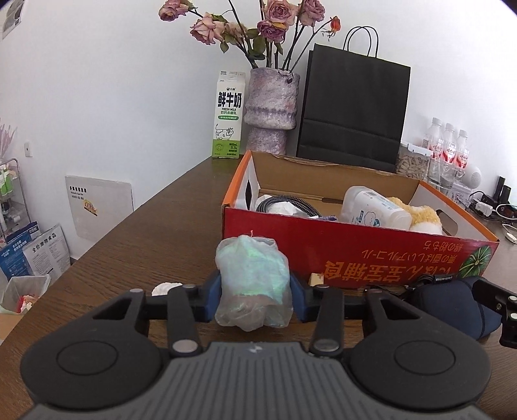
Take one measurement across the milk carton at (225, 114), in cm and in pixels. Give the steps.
True span ≈ 7.0 cm
Edges: (214, 113), (242, 116)
Span in the image = sqrt((242 - 214)^2 + (116 - 113)^2) = 28 px
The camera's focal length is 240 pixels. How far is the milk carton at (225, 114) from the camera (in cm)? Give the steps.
Distance from the camera = focal length * true span / span in the image = 240 * 7.0 / 28 = 60.0 cm
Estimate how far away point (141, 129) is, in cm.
72.0
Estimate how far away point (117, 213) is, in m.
0.880
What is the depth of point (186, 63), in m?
0.608
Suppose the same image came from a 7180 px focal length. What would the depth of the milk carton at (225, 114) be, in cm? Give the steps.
Distance from the camera = focal length * true span / span in the image = 7180 * 7.0 / 28 = 1795.0 cm
